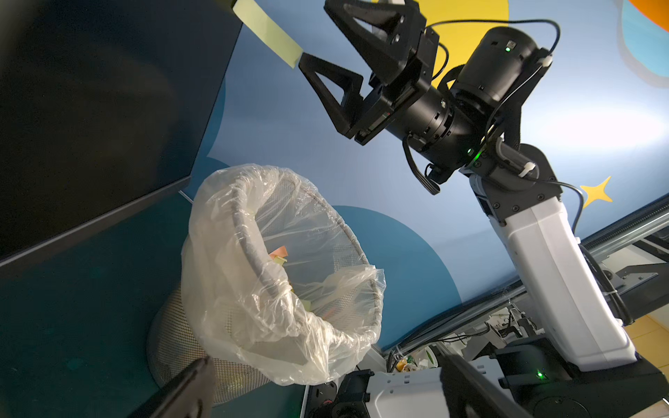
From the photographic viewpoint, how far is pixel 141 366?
0.304 metres

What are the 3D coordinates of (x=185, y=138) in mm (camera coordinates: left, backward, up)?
(141, -226, 75)

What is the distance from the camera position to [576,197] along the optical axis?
514mm

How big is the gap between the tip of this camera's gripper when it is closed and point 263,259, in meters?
0.113

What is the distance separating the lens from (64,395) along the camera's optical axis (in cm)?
24.6

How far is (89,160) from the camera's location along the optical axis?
0.466 feet

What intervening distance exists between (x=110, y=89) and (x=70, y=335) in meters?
0.302

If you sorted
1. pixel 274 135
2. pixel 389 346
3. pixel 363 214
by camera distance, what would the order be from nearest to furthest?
1. pixel 274 135
2. pixel 363 214
3. pixel 389 346

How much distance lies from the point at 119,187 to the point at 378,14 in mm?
242

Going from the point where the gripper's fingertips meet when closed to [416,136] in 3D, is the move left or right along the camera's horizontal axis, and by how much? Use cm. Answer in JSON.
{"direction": "right", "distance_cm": 8.9}

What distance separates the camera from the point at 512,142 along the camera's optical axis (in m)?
0.245

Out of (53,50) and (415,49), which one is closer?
(53,50)

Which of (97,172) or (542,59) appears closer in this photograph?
(97,172)

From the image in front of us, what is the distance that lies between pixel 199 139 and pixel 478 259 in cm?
65.8

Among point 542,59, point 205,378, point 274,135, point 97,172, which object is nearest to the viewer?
point 205,378

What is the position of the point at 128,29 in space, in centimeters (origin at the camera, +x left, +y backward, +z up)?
(10.7, -12.4, 9.5)

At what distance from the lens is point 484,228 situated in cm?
57.0

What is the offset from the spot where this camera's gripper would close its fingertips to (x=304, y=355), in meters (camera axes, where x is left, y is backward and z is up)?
(0.022, -0.095, -0.051)

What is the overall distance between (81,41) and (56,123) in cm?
3.9

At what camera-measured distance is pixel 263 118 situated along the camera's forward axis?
50.5cm

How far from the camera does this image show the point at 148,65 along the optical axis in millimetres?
145

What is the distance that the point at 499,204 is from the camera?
26.4 cm

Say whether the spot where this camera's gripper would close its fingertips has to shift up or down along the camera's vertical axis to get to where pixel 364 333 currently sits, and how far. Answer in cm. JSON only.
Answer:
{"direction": "down", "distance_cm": 6.1}

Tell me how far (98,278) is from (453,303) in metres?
0.776

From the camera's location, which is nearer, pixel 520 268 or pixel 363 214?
pixel 520 268

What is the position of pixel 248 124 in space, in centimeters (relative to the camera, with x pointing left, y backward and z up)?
(18.1, -51.4, 19.9)

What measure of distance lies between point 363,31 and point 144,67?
15.3 centimetres
